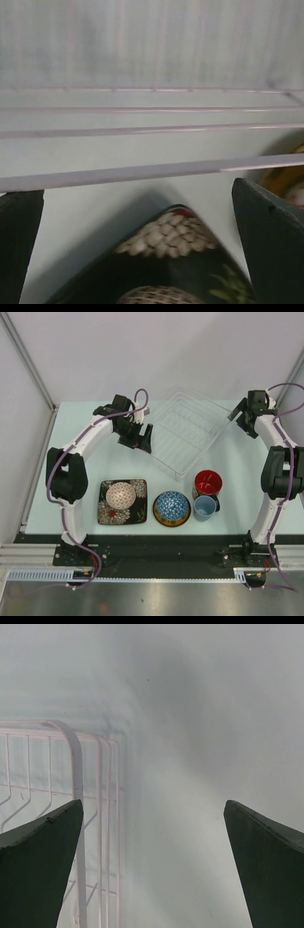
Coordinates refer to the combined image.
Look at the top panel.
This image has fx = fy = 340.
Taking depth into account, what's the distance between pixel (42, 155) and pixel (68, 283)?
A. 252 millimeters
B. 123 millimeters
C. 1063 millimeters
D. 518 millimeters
B
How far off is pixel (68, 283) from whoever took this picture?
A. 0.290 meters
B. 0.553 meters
A
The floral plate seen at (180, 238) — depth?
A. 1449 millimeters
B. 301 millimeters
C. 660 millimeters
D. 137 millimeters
B
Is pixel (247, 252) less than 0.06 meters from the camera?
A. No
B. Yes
A
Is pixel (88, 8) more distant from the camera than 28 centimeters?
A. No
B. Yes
A
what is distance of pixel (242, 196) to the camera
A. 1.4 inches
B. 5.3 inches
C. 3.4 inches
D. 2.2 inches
B
